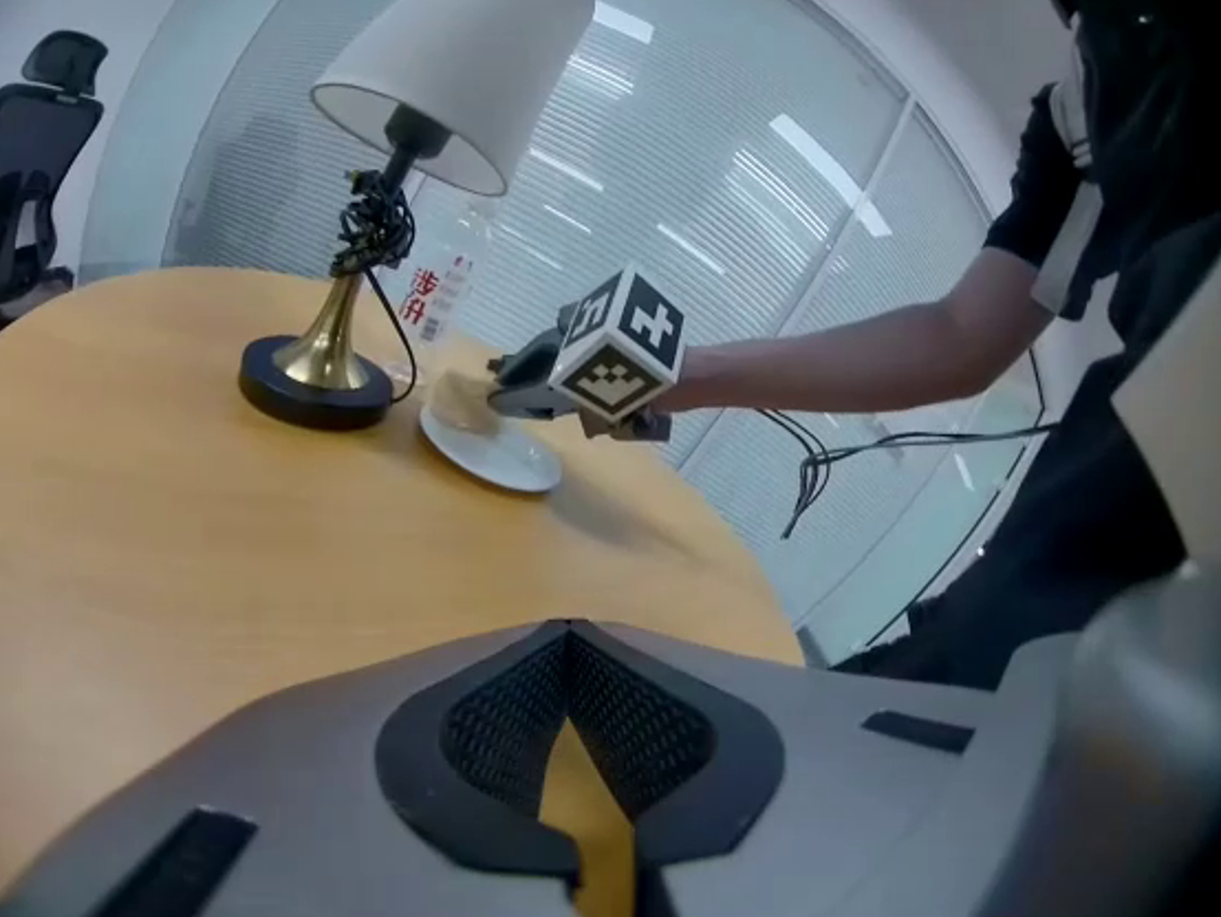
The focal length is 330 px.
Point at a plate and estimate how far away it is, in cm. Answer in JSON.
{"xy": [499, 459], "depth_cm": 32.2}
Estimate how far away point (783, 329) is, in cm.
85.5
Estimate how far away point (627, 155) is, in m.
0.70
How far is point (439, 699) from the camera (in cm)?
6.0
